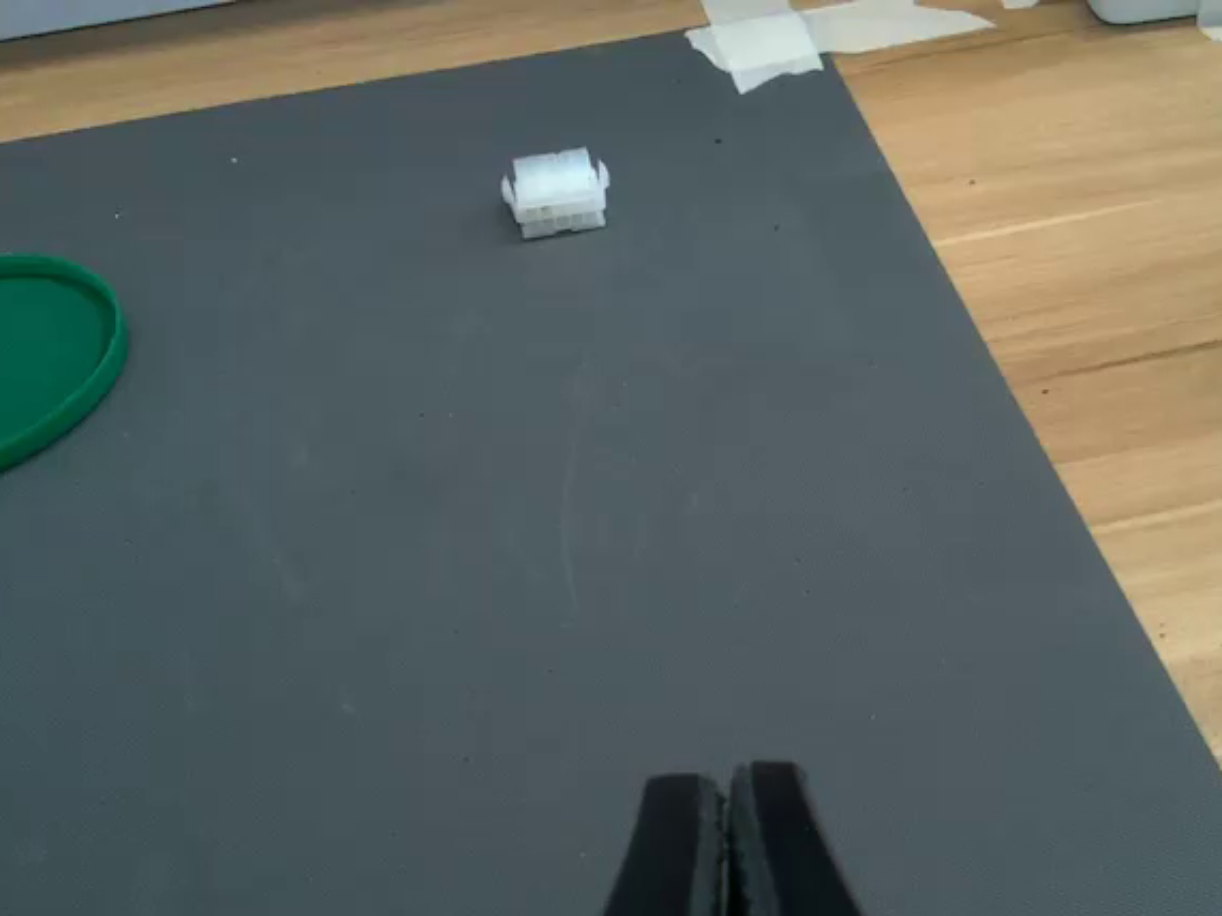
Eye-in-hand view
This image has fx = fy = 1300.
**Suppose the frame gets spun around a half turn. Would the green lid then be to the left or right of the white terminal?
A: right B: left**
A

**If sunlight bounced off a mirror at the white terminal and landed on the green lid, which way in the frame would the reflected light travel, right or left?
A: right B: left**
B

